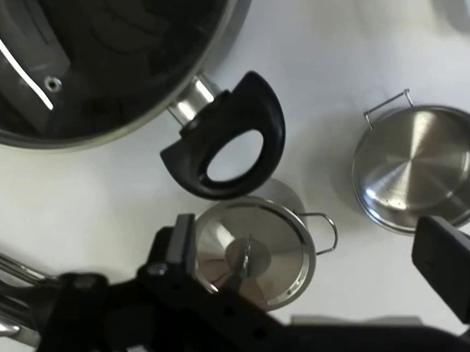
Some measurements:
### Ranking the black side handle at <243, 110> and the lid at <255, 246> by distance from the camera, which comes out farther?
the lid

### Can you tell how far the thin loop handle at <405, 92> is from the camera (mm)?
307 mm

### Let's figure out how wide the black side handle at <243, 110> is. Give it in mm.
76 mm

